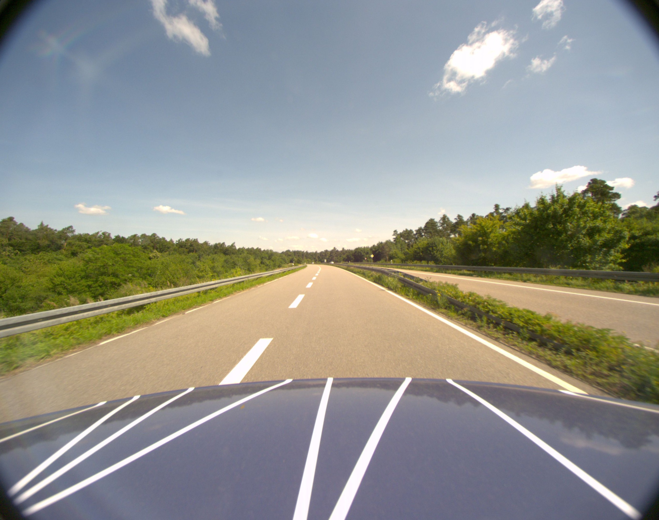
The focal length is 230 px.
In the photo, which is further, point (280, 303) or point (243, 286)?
point (243, 286)

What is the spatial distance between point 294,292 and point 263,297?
5.74 ft

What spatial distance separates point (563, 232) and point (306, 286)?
51.8 feet

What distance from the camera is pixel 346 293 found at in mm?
11403

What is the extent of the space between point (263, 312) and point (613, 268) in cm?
2044

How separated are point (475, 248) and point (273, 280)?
60.8 feet

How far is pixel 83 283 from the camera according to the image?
3333 cm

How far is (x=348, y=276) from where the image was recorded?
75.9 feet

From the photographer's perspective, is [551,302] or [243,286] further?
[243,286]

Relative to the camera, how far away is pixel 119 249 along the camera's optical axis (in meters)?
36.5

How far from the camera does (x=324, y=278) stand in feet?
71.6

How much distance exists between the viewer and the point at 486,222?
813 inches

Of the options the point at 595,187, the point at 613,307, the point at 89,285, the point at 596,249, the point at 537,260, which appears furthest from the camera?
the point at 595,187

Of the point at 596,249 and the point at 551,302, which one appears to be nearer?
the point at 551,302

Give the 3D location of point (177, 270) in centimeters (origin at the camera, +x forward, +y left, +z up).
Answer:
(4307, 2852, -154)

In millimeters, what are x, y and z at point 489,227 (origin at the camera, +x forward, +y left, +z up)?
(20362, -13940, 3127)

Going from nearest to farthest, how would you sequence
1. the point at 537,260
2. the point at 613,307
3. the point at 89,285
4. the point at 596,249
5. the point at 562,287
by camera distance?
the point at 613,307 < the point at 562,287 < the point at 596,249 < the point at 537,260 < the point at 89,285

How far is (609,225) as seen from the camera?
14142mm

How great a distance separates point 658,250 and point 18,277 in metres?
80.6

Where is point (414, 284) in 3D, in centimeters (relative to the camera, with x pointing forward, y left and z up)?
(1076, -389, -101)

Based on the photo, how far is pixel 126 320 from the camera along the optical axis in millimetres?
6303

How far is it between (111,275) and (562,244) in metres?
52.9

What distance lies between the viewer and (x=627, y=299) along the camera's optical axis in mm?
7588
